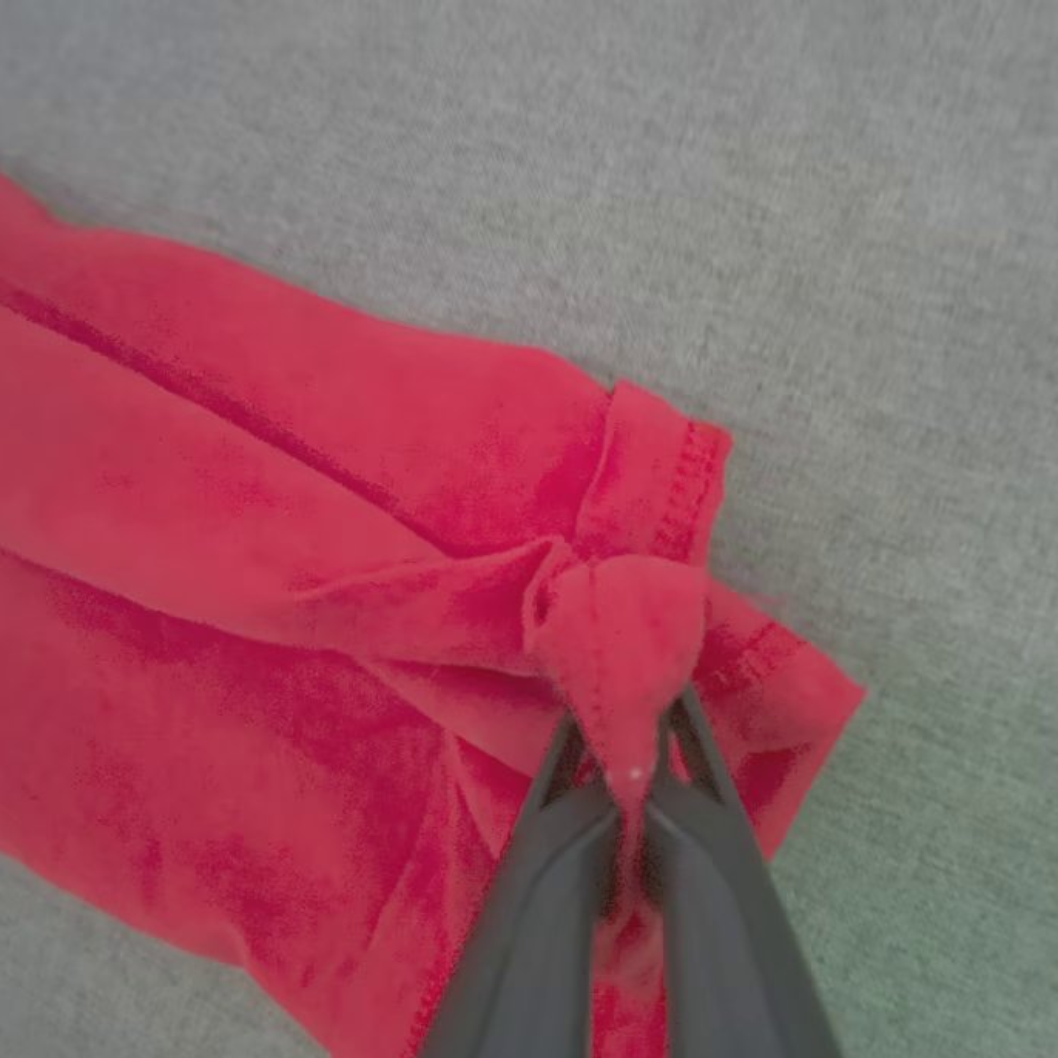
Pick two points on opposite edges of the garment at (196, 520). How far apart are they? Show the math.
Actual span ≈ 12.1 cm
Endpoints: (67, 888), (281, 282)
Span in pixels = √((281 - 67)² + (888 - 282)²) = 643 px
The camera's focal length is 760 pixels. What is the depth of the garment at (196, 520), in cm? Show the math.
Distance from the camera = focal length × actual span / span in pixels = 760 × 12.1 / 643 = 14.3 cm
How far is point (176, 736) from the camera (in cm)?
13.9
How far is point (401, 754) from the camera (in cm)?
13.3
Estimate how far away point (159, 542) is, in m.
0.129
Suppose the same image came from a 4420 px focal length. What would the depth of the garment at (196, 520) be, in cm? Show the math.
Distance from the camera = focal length × actual span / span in pixels = 4420 × 12.1 / 643 = 83.2 cm
